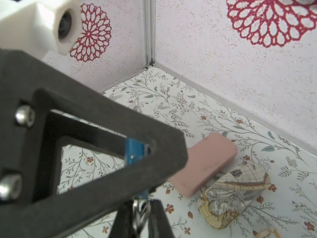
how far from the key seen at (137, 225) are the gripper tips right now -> Roughly 14 millimeters.
